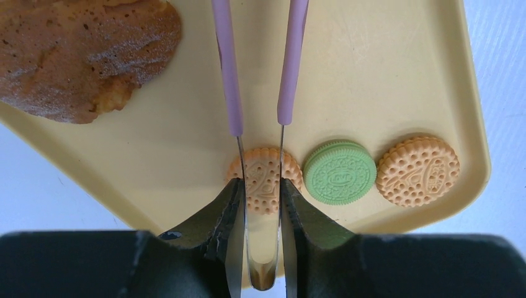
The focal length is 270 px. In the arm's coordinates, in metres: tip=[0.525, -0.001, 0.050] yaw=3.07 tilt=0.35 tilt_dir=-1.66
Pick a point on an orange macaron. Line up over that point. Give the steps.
Orange macaron: at (262, 174)
Spot straight below the gripper: (264, 171)
Error right in the image ≈ -0.002 m
Error up in the image ≈ -0.002 m
Image right, in the arm's axes = (cos(yaw), sin(yaw)) = (cos(3.07), sin(3.07)) = (-0.997, 0.072)
Image up, in the arm's axes = (-sin(yaw), cos(yaw)) = (-0.072, -0.997)
Move = error right × image right + error up × image up = -0.002 × (-0.997, 0.072) + (-0.002) × (-0.072, -0.997) = (0.002, 0.002) m
Target = tip + move = (0.525, -0.001) + (0.002, 0.002) = (0.527, 0.001) m
Distance to move = √(0.002² + 0.002²) = 0.003 m
Lined up to begin with (within 0.02 m)? 0.003 < 0.02, so yes
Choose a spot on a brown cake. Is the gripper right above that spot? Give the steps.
Brown cake: at (80, 56)
Spot straight below the gripper: (264, 171)
Error right in the image ≈ -0.080 m
Error up in the image ≈ 0.068 m
Image right, in the arm's axes = (cos(yaw), sin(yaw)) = (cos(3.07), sin(3.07)) = (-0.997, 0.072)
Image up, in the arm's axes = (-sin(yaw), cos(yaw)) = (-0.072, -0.997)
Move = error right × image right + error up × image up = -0.080 × (-0.997, 0.072) + 0.068 × (-0.072, -0.997) = (0.075, -0.074) m
Target = tip + move = (0.525, -0.001) + (0.075, -0.074) = (0.600, -0.075) m
Distance to move = √(0.075² + (-0.074)²) = 0.105 m
Lined up (within 0.02 m)? 0.105 ≥ 0.02, so no
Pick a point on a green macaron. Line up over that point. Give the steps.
Green macaron: at (340, 172)
Spot straight below the gripper: (264, 171)
Error right in the image ≈ 0.046 m
Error up in the image ≈ -0.002 m
Image right, in the arm's axes = (cos(yaw), sin(yaw)) = (cos(3.07), sin(3.07)) = (-0.997, 0.072)
Image up, in the arm's axes = (-sin(yaw), cos(yaw)) = (-0.072, -0.997)
Move = error right × image right + error up × image up = 0.046 × (-0.997, 0.072) + (-0.002) × (-0.072, -0.997) = (-0.046, 0.005) m
Target = tip + move = (0.525, -0.001) + (-0.046, 0.005) = (0.479, 0.004) m
Distance to move = √((-0.046)² + 0.005²) = 0.046 m
Lined up to begin with (within 0.02 m)? 0.046 ≥ 0.02, so no
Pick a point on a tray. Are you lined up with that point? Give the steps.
Tray: at (384, 74)
Spot straight below the gripper: (264, 171)
Error right in the image ≈ 0.063 m
Error up in the image ≈ 0.056 m
Image right, in the arm's axes = (cos(yaw), sin(yaw)) = (cos(3.07), sin(3.07)) = (-0.997, 0.072)
Image up, in the arm's axes = (-sin(yaw), cos(yaw)) = (-0.072, -0.997)
Move = error right × image right + error up × image up = 0.063 × (-0.997, 0.072) + 0.056 × (-0.072, -0.997) = (-0.067, -0.051) m
Target = tip + move = (0.525, -0.001) + (-0.067, -0.051) = (0.458, -0.052) m
Distance to move = √((-0.067)² + (-0.051)²) = 0.084 m
Lined up (within 0.02 m)? 0.084 ≥ 0.02, so no
